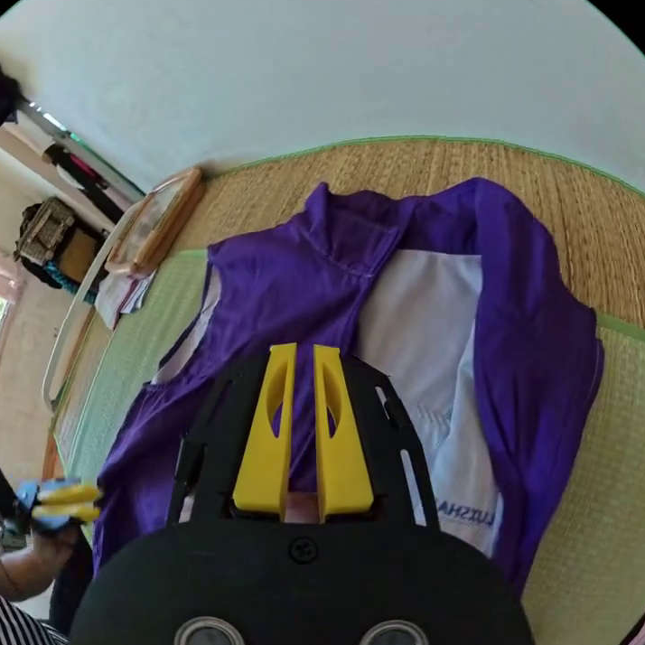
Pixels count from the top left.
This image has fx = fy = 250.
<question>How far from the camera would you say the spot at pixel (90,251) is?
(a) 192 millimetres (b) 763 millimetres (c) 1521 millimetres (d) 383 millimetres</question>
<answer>c</answer>
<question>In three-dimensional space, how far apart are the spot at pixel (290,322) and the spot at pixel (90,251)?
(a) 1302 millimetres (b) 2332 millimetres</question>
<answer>b</answer>
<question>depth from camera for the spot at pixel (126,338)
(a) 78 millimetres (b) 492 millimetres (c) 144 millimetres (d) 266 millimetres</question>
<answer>b</answer>
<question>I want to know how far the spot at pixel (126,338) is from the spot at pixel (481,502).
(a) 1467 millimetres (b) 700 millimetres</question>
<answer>b</answer>
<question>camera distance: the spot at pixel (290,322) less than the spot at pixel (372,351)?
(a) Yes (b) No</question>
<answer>b</answer>
